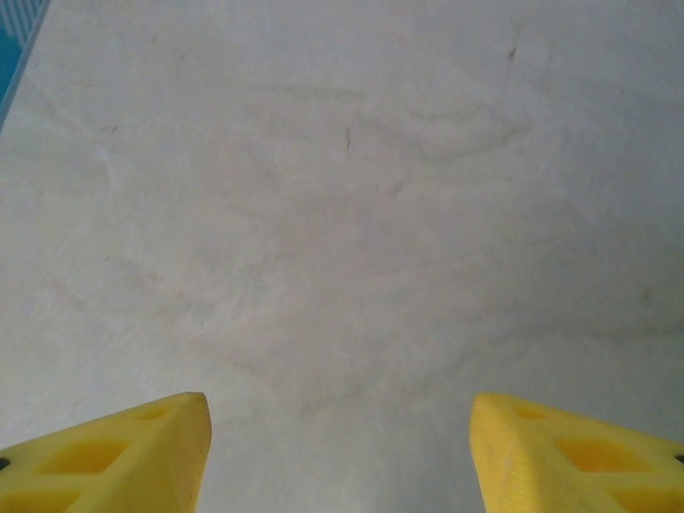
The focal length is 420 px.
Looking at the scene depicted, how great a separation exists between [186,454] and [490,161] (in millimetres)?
215

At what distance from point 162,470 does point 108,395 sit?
0.177 metres

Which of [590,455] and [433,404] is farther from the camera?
[433,404]

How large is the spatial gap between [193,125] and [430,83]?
0.146 metres

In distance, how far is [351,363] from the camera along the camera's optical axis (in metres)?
0.216

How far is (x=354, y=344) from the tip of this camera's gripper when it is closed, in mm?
126

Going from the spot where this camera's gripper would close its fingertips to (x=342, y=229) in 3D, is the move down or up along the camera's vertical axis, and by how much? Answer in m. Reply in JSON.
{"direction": "up", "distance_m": 0.051}

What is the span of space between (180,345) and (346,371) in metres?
0.091

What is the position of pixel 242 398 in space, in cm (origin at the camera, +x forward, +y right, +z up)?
(21.6, -4.9, -7.2)

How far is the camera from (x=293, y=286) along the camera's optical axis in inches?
8.98

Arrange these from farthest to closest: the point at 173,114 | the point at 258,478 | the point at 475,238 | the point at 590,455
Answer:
the point at 173,114
the point at 475,238
the point at 258,478
the point at 590,455

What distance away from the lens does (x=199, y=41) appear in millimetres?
273

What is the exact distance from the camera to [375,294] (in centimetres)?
22.4

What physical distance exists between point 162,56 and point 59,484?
0.280m

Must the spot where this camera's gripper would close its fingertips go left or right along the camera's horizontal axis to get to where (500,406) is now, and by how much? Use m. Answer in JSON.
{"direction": "right", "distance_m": 0.032}

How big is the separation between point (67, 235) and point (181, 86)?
0.377 feet

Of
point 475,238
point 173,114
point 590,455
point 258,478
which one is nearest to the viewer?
point 590,455

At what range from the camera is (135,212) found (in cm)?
24.6

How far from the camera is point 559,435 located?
7.2cm

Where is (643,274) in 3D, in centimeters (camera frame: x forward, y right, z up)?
(21.6, 16.0, -0.8)

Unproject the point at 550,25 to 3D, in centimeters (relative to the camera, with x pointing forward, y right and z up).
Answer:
(25.6, 13.2, 14.3)

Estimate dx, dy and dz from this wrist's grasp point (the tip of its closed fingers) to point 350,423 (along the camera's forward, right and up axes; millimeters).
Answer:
(116, 6, -48)

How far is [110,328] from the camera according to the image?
0.230 meters

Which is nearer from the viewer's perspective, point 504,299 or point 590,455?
point 590,455

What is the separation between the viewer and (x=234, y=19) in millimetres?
275

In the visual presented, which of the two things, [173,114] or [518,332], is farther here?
[173,114]

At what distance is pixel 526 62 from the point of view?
251 mm
